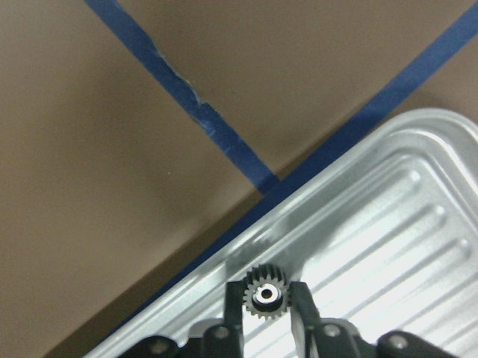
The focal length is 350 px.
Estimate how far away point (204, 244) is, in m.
0.158
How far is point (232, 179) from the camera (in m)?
0.153
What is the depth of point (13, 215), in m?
0.159
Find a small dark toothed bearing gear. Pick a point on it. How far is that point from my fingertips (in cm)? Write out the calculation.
Where the fingertips would meet: at (266, 303), depth ≈ 16.0 cm
Small dark toothed bearing gear: at (266, 294), depth ≈ 14.5 cm
Ahead = object depth - fingertip depth = 14.5 - 16.0 = -1.5 cm
Right of the fingertips ≈ -0.1 cm
Down from the fingertips ≈ -1.0 cm
Distance = √(ahead² + right² + down²) = √((-1.5)² + (-0.1)² + (-1.0)²) = 1.8 cm
